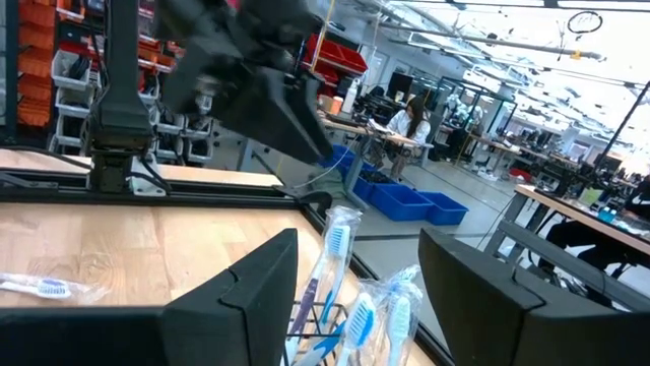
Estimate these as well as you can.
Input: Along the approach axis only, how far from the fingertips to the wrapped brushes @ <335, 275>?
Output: Approximately 15 centimeters
